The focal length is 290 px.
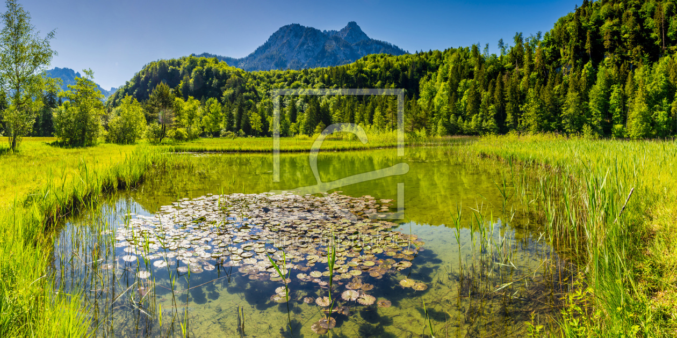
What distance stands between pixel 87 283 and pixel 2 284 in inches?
65.2

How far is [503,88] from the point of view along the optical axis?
6731cm

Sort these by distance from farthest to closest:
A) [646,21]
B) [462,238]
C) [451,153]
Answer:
[646,21]
[451,153]
[462,238]

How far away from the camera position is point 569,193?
5551mm

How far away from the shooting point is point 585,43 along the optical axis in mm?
72875

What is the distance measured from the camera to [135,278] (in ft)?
12.8

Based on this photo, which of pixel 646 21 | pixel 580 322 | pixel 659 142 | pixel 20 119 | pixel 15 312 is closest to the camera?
pixel 15 312

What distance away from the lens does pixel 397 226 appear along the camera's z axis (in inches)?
251

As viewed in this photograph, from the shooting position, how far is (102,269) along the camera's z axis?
4125 millimetres

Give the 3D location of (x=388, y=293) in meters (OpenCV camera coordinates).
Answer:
(0.64, 1.60, 3.74)

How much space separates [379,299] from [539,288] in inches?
82.4

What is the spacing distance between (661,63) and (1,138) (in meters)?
92.1

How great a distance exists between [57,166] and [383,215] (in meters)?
10.7

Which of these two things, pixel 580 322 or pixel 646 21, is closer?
pixel 580 322

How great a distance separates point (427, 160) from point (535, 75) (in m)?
69.1

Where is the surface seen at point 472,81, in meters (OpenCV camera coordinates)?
(35.51, -23.27, 77.06)

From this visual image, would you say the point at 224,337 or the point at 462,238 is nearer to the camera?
the point at 224,337

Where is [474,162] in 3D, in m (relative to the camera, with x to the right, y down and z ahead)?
(8.12, -0.40, 17.41)

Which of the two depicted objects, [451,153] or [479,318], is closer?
[479,318]

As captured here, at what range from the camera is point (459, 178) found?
1250cm

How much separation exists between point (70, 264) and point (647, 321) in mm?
6463

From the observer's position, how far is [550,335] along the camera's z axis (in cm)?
244

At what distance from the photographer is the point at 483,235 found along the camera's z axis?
4305mm
